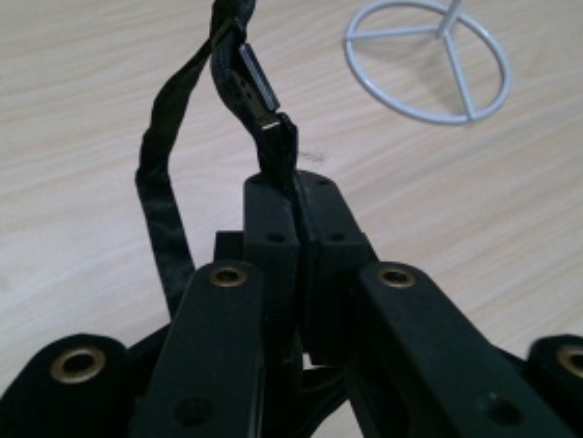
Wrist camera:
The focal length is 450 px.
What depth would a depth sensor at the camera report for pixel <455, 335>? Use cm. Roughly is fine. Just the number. 6
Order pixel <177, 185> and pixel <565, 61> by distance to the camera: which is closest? pixel <177, 185>
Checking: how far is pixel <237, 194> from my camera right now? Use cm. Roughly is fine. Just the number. 29
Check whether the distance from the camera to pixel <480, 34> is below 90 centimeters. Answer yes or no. yes
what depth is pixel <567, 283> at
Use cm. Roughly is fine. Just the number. 31
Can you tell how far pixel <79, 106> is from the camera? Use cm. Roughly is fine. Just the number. 30
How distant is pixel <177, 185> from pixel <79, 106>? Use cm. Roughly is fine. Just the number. 9
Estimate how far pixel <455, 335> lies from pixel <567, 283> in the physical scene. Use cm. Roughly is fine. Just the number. 29
